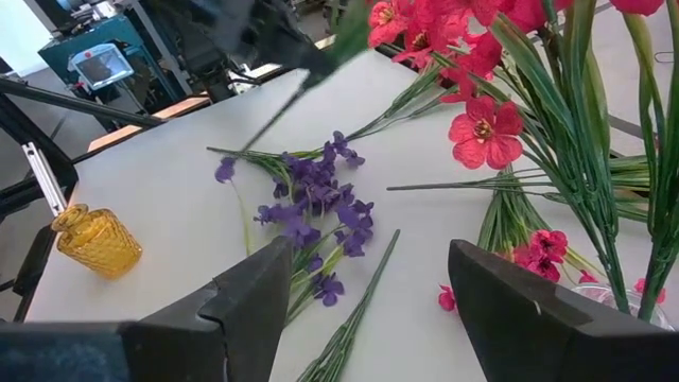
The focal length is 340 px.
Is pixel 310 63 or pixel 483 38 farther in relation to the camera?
pixel 310 63

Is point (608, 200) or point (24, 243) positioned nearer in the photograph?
point (608, 200)

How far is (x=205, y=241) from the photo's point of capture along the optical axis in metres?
0.473

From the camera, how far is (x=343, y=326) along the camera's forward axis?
1.066 ft

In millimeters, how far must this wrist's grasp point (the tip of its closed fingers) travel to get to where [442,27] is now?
120

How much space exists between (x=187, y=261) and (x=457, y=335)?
1.134 feet

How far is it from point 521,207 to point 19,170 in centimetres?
374.0

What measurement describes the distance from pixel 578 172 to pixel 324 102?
0.544 m

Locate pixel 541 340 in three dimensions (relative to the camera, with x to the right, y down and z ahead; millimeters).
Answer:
(38, 28, 65)

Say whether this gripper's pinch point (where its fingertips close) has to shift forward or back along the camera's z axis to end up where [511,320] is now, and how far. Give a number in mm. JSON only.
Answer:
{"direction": "back", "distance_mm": 35}

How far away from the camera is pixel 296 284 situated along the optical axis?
0.372 m

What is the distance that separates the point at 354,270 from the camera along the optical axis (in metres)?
0.372

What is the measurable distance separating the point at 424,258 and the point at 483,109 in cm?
21.8

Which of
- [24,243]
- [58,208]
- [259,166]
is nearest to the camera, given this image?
[259,166]

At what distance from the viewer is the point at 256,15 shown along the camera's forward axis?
286 millimetres

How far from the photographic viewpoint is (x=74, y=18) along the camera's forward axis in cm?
266.5

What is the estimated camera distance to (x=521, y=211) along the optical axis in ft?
1.120

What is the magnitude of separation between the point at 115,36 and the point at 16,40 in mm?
2014

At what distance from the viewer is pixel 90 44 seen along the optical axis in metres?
2.407

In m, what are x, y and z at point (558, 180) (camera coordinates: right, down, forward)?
(0.119, -0.007, 0.186)

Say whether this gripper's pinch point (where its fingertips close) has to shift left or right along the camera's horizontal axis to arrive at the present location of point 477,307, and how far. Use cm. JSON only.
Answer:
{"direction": "right", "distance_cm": 2.5}

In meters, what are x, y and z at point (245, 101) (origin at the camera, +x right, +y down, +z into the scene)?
(-0.215, -0.207, 0.773)

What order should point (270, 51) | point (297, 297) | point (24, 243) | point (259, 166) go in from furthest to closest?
point (24, 243)
point (259, 166)
point (297, 297)
point (270, 51)

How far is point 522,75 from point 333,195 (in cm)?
30.0

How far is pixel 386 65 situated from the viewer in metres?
0.715

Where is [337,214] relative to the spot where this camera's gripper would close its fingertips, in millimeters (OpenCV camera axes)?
(-14, 8, 315)

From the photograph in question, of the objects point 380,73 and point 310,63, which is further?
point 380,73
